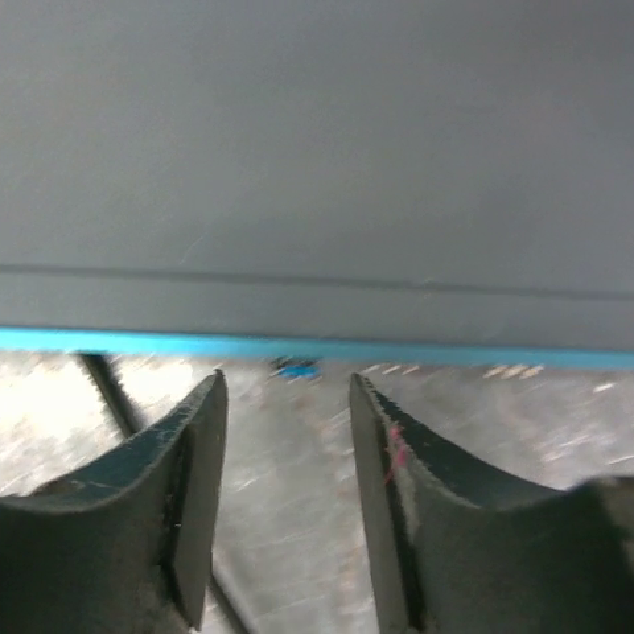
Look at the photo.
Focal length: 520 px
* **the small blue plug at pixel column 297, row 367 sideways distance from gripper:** Right 0.3 cm
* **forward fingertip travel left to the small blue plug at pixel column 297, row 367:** 0.6 cm
